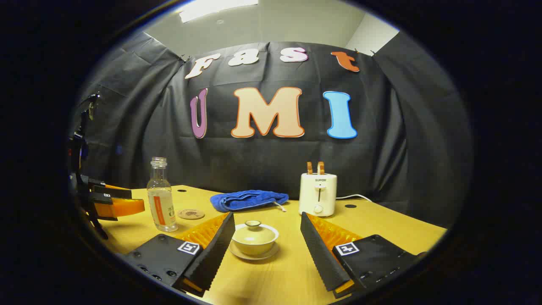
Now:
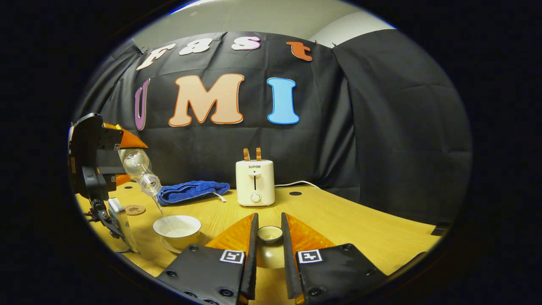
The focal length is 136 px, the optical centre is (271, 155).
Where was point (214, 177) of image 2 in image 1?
[273, 188]
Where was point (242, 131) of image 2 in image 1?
[303, 144]
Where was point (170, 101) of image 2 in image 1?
[230, 113]
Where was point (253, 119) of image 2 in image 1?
[313, 133]
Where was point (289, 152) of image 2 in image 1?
[348, 166]
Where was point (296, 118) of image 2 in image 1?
[354, 133]
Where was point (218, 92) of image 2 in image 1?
[278, 105]
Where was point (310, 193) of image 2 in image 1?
[364, 206]
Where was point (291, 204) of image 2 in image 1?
[347, 216]
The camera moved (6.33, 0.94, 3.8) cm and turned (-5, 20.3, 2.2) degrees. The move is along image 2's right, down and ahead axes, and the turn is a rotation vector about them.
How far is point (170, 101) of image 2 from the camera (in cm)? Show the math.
Match in image 1: (230, 113)
Lens distortion: too large to triangulate
Depth: about 52.8 cm
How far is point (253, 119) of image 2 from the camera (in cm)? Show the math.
Match in image 1: (313, 133)
Lens distortion: too large to triangulate
Depth: about 66.6 cm
